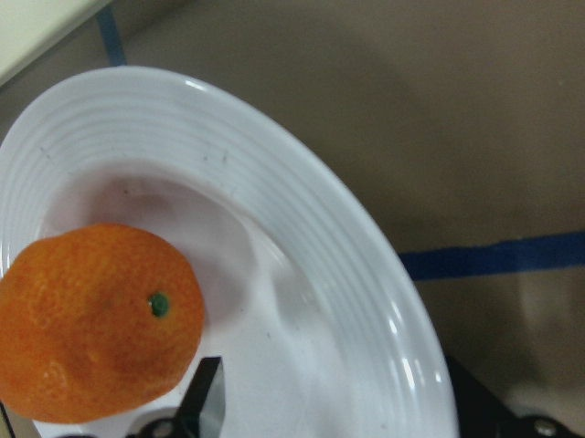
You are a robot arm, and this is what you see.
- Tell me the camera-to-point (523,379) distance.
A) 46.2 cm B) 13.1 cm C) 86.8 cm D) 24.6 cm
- B)
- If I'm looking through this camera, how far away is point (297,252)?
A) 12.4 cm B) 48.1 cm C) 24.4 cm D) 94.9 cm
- A)
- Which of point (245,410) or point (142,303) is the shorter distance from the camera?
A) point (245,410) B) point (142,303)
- B)
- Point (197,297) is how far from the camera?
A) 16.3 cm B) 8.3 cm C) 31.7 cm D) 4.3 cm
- A)
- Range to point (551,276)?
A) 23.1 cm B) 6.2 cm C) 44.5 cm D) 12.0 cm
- D)
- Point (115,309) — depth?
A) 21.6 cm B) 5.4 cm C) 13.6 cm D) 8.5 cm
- C)
